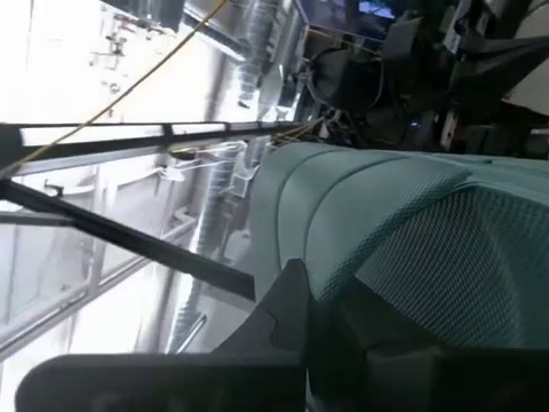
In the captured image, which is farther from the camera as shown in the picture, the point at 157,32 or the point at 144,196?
the point at 144,196

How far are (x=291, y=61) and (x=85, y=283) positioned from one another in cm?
413.5

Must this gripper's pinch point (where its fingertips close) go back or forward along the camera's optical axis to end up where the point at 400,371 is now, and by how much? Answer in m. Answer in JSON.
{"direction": "back", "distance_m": 0.058}

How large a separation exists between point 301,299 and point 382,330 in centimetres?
1.9

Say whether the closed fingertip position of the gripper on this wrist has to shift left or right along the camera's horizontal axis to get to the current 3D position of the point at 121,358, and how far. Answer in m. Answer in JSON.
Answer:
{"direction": "left", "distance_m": 0.026}

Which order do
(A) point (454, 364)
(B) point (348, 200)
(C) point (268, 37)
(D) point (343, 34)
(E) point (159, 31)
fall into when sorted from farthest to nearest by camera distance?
(C) point (268, 37), (E) point (159, 31), (D) point (343, 34), (B) point (348, 200), (A) point (454, 364)

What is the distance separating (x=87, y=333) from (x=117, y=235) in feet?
11.539

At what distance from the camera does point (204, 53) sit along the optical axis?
4266 millimetres

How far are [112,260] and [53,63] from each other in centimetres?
191.1

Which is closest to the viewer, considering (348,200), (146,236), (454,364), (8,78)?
(454,364)

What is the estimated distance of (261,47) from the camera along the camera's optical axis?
5201 millimetres

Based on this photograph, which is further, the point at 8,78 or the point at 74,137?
the point at 8,78

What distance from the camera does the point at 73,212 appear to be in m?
0.756

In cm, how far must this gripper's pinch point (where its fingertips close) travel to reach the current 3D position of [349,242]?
2.7

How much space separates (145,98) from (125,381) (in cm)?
368.5

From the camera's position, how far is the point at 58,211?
0.759m

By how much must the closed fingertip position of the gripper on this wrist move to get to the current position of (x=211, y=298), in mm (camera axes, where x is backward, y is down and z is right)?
(-5947, 1483, -1046)

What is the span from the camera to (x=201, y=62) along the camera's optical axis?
13.999 feet

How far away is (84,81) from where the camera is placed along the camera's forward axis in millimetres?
2864

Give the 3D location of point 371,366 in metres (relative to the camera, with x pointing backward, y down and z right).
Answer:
(-0.061, 0.027, 0.016)

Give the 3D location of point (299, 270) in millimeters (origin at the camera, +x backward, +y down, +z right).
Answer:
(-96, 17, 6)

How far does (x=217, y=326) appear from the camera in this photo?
5.935 metres

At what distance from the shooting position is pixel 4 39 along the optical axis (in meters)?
2.205

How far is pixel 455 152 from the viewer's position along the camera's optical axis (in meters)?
0.366

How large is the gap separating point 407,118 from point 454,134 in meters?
0.072

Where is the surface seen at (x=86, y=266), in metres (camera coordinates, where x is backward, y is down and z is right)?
(-3.415, 0.553, -1.733)
